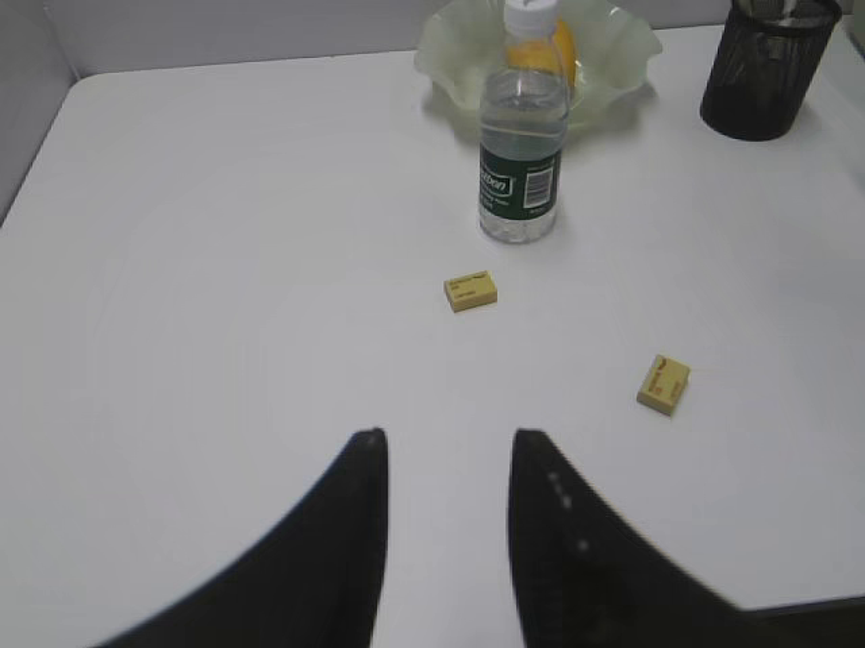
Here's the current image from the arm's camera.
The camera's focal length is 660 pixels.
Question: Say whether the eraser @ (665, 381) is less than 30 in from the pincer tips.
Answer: yes

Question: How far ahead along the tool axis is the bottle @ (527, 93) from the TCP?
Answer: 34.6 cm

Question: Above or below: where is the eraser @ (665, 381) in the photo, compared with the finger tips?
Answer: above

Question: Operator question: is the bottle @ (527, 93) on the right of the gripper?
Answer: yes

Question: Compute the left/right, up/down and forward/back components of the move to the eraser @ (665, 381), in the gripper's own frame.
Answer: right: 13.6 cm, down: 11.5 cm, forward: 25.9 cm

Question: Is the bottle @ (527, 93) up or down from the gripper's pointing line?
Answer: up

